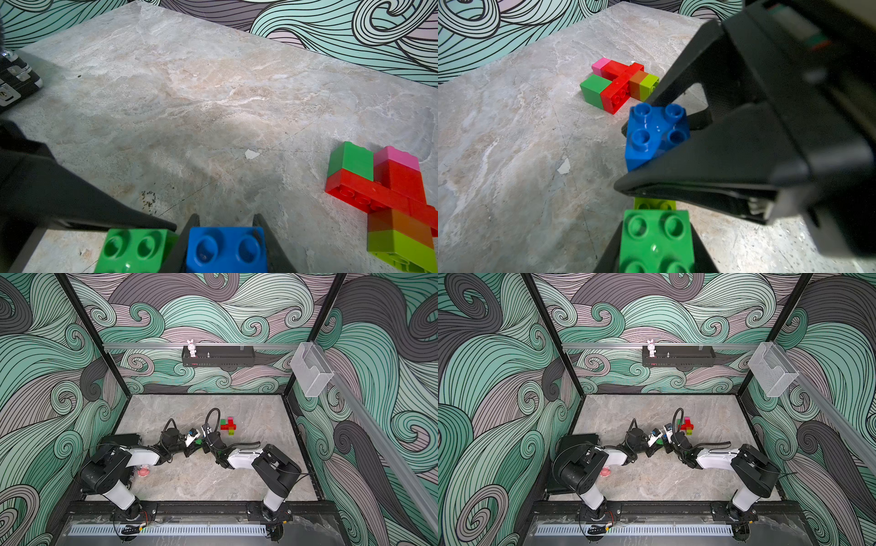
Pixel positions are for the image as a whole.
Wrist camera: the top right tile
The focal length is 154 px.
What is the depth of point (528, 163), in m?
0.194
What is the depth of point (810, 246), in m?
0.152
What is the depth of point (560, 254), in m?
0.143
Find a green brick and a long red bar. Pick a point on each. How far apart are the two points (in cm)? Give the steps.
Green brick: pixel (656, 243), depth ≈ 6.3 cm
Long red bar: pixel (619, 90), depth ≈ 23.8 cm
Gap in the image plane ≈ 12.3 cm
Depth gap = 23.8 − 6.3 = 17.5 cm
Total distance = √(gap in the image plane² + depth gap²) = √(12.3² + 17.5²) = 21.4 cm
